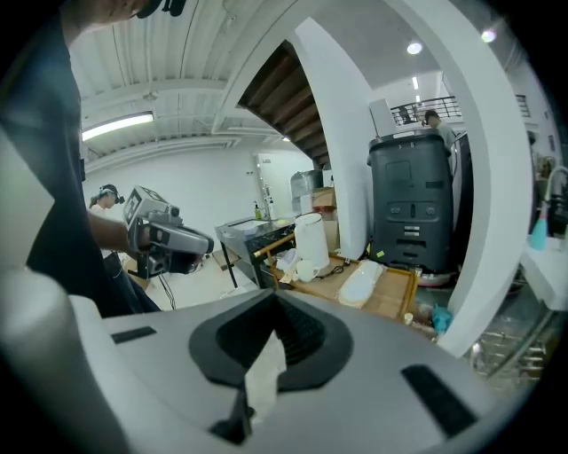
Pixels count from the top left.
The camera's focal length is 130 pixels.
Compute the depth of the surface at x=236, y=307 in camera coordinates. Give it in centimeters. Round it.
About 8 cm.
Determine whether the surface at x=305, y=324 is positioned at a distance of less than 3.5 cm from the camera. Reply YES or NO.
NO.
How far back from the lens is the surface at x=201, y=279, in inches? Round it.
About 75 in.
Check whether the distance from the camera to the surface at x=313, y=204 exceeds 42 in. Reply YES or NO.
YES.
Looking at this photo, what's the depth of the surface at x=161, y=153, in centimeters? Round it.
About 213 cm.
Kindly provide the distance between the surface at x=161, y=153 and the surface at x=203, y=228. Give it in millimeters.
About 1952 mm.
